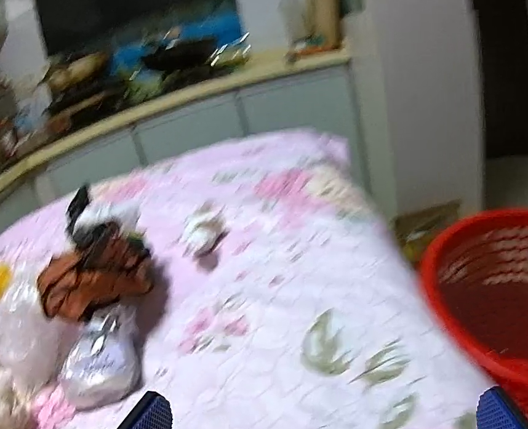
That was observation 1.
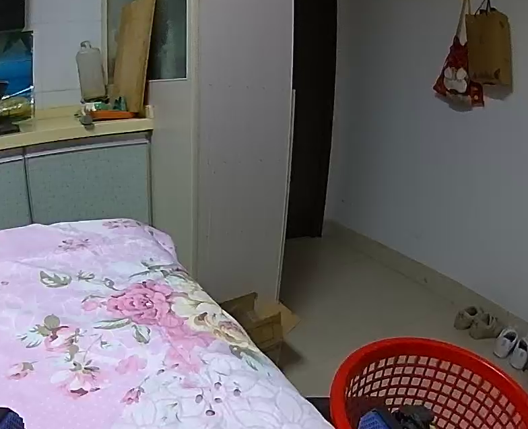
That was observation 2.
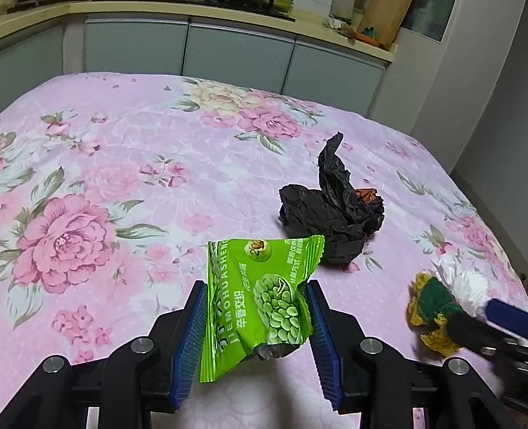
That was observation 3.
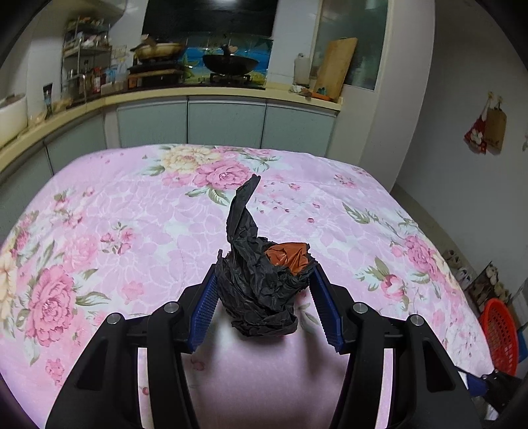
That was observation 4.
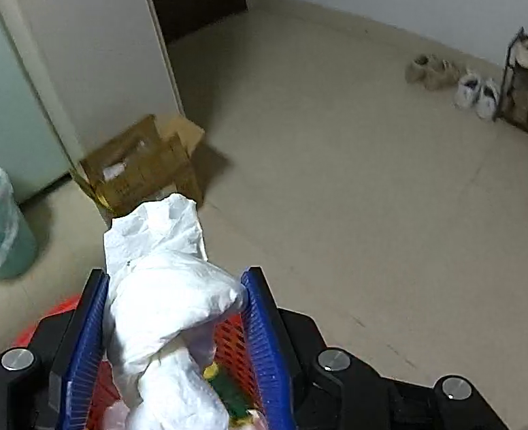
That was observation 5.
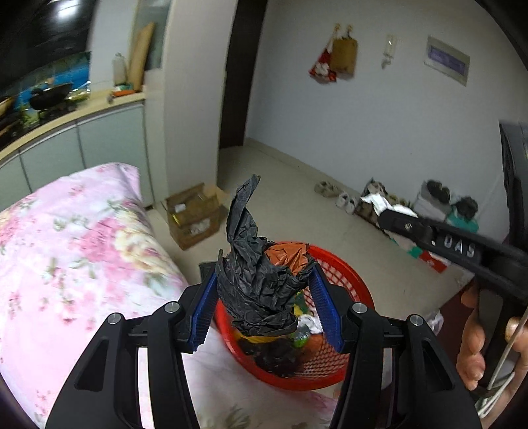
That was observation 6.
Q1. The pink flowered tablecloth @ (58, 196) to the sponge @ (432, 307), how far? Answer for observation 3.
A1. 28.3 centimetres.

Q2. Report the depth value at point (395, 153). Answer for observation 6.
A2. 133.6 centimetres.

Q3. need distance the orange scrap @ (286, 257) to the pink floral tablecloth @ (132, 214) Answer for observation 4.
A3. 18.0 centimetres.

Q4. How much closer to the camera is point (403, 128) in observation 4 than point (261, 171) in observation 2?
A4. 43.8 centimetres.

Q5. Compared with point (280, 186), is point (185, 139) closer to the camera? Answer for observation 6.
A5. Yes.

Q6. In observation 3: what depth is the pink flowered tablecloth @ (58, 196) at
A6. 19.0 centimetres.

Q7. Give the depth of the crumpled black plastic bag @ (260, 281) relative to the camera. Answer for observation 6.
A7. 8.6 centimetres.

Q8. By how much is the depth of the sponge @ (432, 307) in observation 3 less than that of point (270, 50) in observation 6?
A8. 137.4 centimetres.

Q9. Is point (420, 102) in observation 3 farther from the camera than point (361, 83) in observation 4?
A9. Yes.

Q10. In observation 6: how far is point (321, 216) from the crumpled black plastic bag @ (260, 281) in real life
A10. 146.1 centimetres.

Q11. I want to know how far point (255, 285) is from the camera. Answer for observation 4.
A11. 8.6 centimetres.

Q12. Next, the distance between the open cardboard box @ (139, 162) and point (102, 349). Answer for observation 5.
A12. 96.5 centimetres.

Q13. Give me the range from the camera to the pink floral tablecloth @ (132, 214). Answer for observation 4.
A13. 18.9 centimetres.

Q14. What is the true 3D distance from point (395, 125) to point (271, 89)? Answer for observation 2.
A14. 124.3 centimetres.

